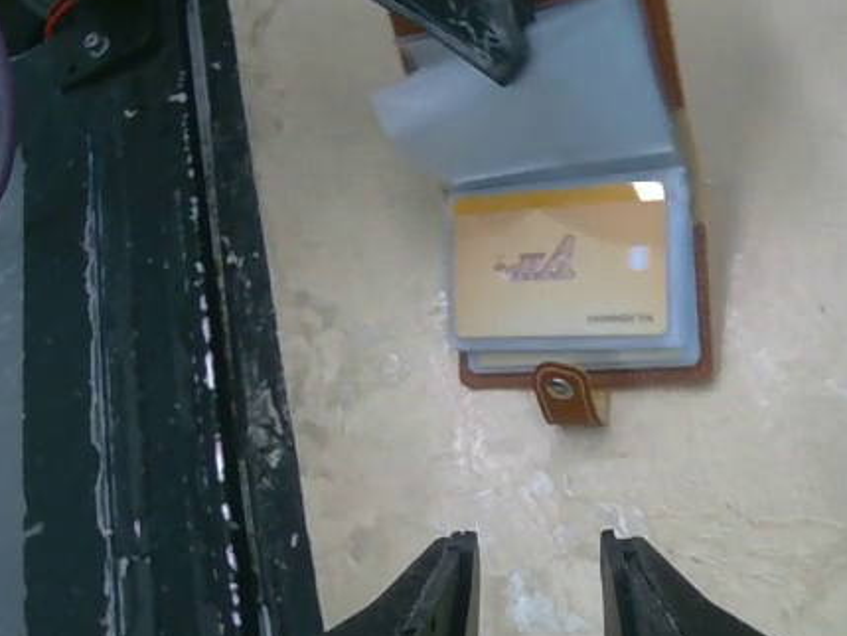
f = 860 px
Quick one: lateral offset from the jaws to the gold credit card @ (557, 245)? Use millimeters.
right by 7 millimetres
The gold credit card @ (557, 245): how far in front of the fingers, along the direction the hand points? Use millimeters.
~183 millimetres
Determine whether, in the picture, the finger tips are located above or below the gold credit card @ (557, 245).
below
